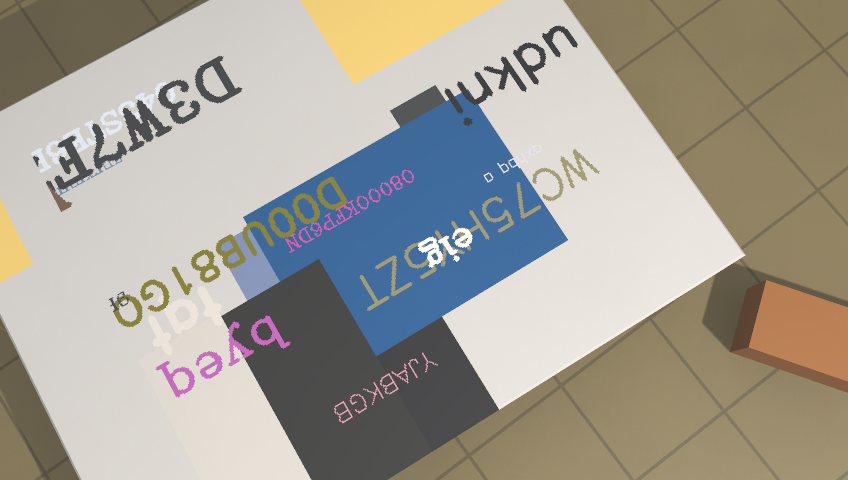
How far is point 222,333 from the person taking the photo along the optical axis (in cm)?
24.2

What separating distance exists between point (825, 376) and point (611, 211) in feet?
0.348

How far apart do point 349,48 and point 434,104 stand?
0.034 meters

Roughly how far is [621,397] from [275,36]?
0.579ft

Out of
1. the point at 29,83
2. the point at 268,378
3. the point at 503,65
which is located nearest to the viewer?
the point at 268,378

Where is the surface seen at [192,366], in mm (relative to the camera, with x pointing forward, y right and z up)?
(240, -69, -38)

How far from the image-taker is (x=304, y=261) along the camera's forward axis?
24.7 cm

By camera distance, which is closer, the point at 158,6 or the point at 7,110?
the point at 7,110

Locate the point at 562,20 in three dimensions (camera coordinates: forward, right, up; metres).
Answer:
(0.265, 0.045, 0.072)

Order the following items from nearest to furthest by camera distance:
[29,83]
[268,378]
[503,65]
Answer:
[268,378] → [503,65] → [29,83]

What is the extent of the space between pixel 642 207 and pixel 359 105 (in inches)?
3.73

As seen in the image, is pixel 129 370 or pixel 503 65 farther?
pixel 503 65

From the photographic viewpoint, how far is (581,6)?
0.332 meters

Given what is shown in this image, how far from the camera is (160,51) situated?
0.863ft

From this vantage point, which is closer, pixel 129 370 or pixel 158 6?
pixel 129 370

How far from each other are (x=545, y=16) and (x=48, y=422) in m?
0.228

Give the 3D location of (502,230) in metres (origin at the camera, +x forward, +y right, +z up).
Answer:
(0.249, 0.024, 0.003)

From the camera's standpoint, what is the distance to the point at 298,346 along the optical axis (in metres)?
0.241

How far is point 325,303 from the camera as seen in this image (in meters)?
0.244

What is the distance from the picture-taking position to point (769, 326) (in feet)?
0.932

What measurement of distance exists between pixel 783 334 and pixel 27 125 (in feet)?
0.864

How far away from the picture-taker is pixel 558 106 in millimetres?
258

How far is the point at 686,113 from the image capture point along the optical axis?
0.322 m
